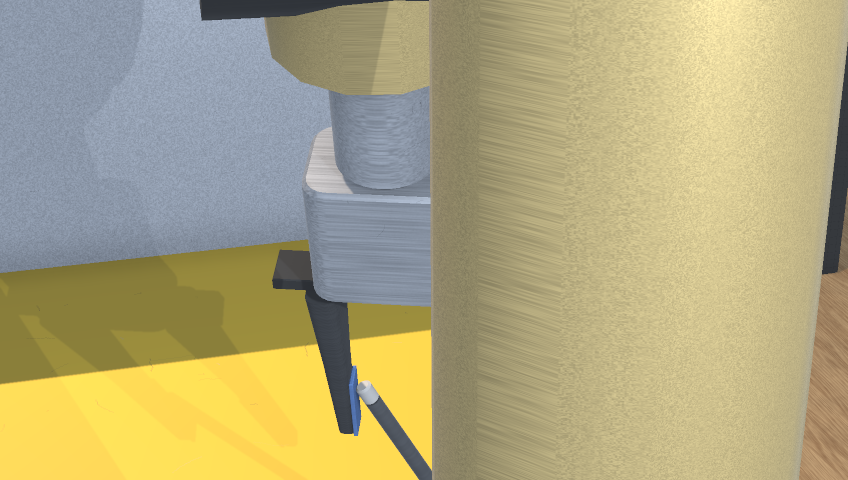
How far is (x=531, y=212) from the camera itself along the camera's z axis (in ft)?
0.861

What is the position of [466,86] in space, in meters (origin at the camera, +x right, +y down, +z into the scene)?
(0.008, -0.028, 0.265)

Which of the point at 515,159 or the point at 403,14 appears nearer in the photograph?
the point at 515,159

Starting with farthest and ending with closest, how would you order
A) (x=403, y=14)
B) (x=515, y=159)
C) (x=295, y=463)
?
(x=295, y=463)
(x=403, y=14)
(x=515, y=159)

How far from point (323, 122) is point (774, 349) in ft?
3.142

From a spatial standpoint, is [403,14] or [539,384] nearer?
[539,384]

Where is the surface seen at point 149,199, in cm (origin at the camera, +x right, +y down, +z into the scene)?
(-22.8, -3.4, 120.4)

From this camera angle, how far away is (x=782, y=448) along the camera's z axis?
0.291 meters

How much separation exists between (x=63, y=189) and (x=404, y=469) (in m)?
0.425

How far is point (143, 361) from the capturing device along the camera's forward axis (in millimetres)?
1057

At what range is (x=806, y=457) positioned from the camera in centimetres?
238.1

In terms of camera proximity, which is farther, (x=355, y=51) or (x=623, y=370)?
(x=355, y=51)

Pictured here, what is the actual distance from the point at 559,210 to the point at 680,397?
44mm

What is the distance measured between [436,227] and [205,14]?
0.198m

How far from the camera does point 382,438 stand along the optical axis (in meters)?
0.958

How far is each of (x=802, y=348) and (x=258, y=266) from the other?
0.943m

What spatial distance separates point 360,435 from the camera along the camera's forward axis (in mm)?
962

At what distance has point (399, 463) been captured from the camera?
93.1 centimetres

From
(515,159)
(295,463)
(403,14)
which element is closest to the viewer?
(515,159)

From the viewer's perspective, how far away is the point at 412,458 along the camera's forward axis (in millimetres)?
677

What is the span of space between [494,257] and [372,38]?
0.699 ft

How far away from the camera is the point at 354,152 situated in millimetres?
533

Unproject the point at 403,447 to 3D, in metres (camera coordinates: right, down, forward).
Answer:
(-0.009, 0.096, 0.672)
